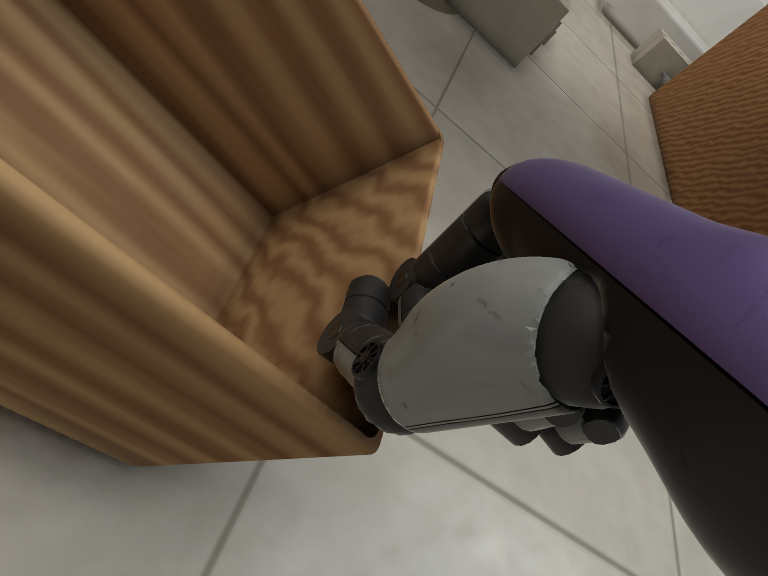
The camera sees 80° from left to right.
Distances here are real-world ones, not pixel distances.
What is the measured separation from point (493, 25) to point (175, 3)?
0.990 meters

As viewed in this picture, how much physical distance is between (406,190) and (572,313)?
256 millimetres

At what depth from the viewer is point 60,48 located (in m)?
0.356

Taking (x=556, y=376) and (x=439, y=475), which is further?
(x=439, y=475)

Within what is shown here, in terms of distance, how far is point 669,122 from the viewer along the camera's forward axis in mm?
1684

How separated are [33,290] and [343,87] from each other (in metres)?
0.280

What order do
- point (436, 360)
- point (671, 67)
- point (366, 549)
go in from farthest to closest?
1. point (671, 67)
2. point (366, 549)
3. point (436, 360)

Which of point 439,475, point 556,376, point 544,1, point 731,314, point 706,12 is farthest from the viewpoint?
point 706,12

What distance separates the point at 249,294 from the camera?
40.4cm

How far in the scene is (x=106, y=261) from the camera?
0.452 feet

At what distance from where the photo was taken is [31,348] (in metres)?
0.199

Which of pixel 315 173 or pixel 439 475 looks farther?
pixel 439 475

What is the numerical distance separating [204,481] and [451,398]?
289mm

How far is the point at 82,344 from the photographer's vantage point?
18.4cm

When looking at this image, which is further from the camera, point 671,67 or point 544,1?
point 671,67

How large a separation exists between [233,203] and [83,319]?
31.2 cm

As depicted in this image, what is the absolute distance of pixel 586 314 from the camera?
0.387 ft

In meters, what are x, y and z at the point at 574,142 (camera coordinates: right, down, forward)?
(0.492, -0.375, 1.182)

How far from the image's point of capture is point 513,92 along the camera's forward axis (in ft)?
3.614

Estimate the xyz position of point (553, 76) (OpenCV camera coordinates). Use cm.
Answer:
(49.5, -61.8, 133.8)

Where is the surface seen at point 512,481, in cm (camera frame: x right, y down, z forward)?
(15.0, 22.6, 53.5)

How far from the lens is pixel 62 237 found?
13.1 centimetres

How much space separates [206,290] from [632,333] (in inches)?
14.78
